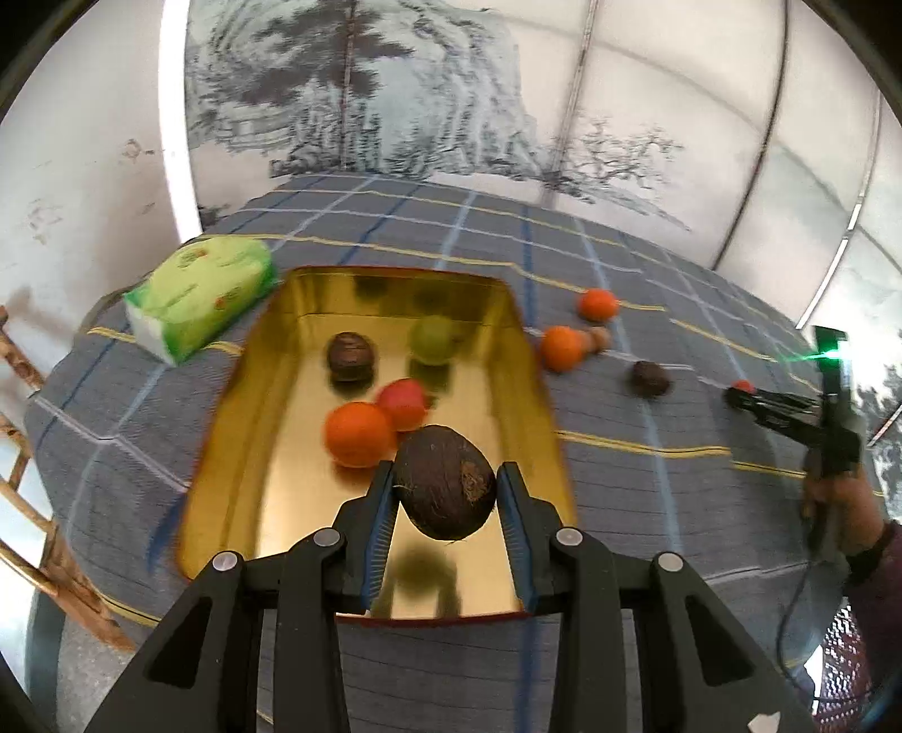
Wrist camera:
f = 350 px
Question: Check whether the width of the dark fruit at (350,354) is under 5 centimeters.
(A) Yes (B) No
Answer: A

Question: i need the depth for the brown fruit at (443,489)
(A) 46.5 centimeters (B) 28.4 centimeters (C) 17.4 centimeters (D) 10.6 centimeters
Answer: D

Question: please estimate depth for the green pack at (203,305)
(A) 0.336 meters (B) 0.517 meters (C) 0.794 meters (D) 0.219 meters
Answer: D

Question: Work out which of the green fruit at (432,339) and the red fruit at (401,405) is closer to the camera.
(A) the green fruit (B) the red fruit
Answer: B

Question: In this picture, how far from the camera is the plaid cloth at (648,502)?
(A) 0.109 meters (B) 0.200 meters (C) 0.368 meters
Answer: B

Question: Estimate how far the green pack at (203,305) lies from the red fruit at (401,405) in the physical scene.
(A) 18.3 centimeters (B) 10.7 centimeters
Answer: A

